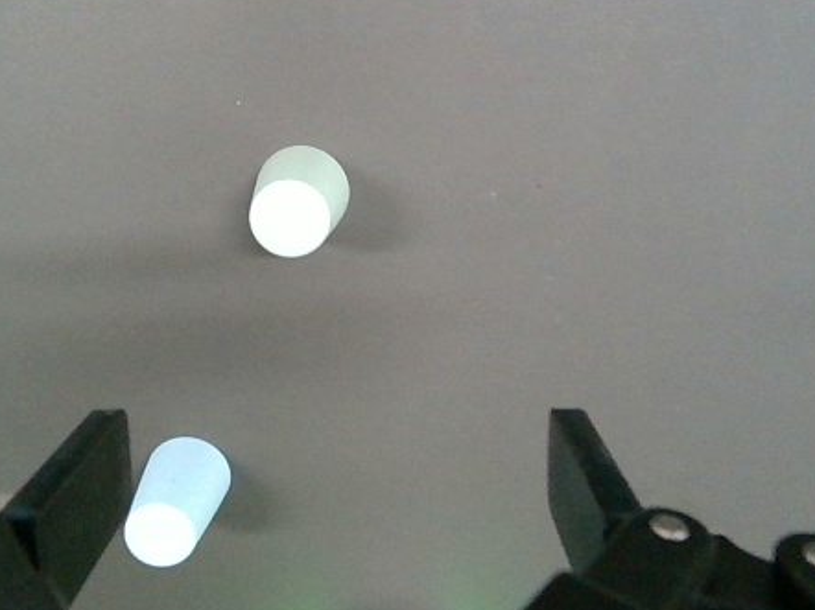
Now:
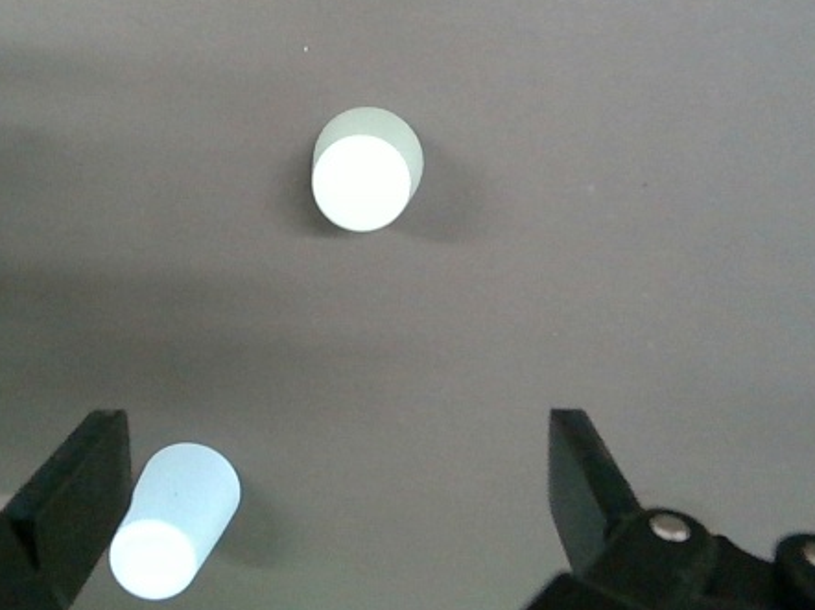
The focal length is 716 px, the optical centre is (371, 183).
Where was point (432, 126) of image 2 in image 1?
[354, 155]
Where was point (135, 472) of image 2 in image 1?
[136, 469]
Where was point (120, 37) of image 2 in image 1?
[80, 108]
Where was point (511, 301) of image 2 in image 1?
[437, 294]
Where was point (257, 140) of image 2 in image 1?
[207, 183]
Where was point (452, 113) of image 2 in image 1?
[368, 143]
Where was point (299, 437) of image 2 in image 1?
[273, 423]
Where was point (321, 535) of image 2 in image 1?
[302, 501]
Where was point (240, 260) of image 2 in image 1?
[205, 283]
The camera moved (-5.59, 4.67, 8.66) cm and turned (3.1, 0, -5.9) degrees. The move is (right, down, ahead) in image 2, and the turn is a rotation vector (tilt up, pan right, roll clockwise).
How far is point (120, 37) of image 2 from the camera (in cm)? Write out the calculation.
In image 1: (80, 108)
Lens distortion: small
Without the rotation = (80, 108) rotated by (-3.1, 0, 5.9) degrees = (89, 118)
Parallax in y = 118 − 37 = 81 px
Pixels from centre = 118 − 183 = -65 px
Depth = (focal length × move down − pixels from centre × move ahead) ÷ parallax = (716 × 4.67 − (-65) × 8.66) ÷ 81 = (3343.72 − (-562.9)) ÷ 81 = 3906.62 ÷ 81 = 48.2 cm
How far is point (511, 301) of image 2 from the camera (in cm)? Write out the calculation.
In image 1: (437, 294)
Lens distortion: small
Without the rotation = (437, 294) rotated by (-3.1, 0, 5.9) degrees = (424, 340)
Parallax in x = 424 − 511 = -87 px
Pixels from centre = 424 − 371 = 53 px
Depth = (focal length × move right − pixels from centre × move ahead) ÷ parallax = (716 × (-5.59) − 53 × 8.66) ÷ (-87) = (-4002.44 − 458.98) ÷ (-87) = -4461.42 ÷ (-87) = 51.3 cm
